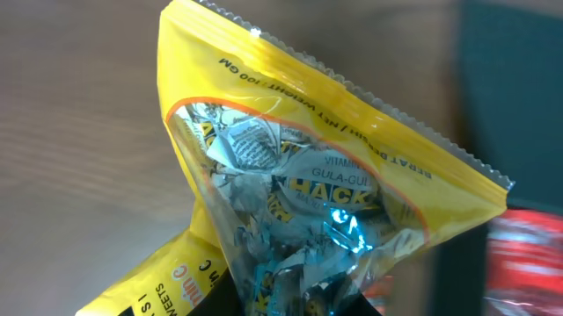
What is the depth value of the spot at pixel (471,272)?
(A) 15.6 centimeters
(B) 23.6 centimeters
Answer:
(B) 23.6 centimeters
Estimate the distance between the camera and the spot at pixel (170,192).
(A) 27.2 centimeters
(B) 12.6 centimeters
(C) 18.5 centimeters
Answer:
(A) 27.2 centimeters
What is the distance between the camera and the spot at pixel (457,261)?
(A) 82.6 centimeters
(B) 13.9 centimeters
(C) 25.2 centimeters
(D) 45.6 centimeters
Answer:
(C) 25.2 centimeters
